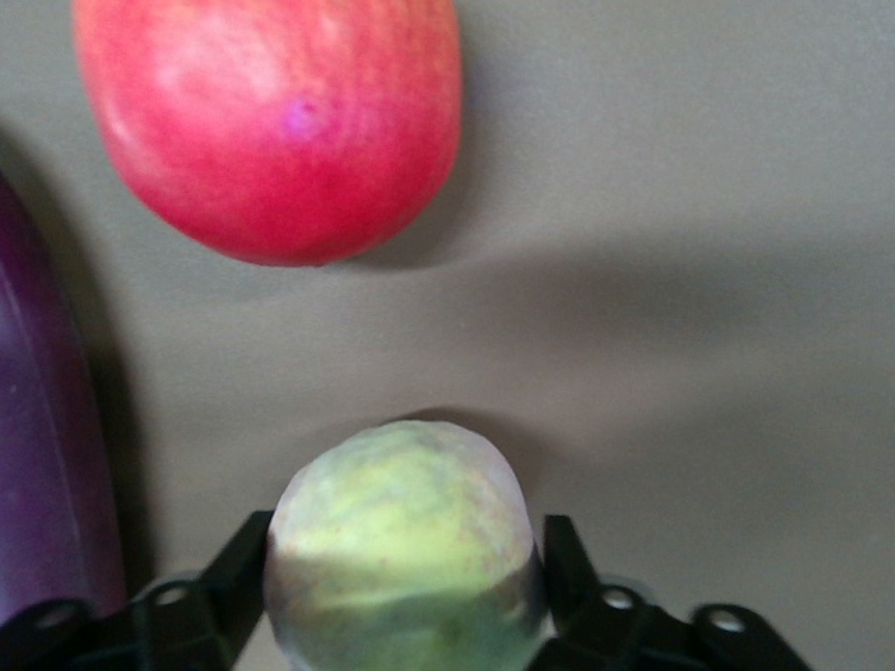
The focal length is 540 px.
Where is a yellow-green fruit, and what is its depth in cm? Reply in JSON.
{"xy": [402, 566], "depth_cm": 11.7}
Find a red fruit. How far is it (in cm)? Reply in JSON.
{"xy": [287, 129], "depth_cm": 9.0}
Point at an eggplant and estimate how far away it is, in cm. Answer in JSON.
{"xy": [60, 544], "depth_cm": 15.2}
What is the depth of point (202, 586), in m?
0.12
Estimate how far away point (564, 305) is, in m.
0.16
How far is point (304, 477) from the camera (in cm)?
13.9
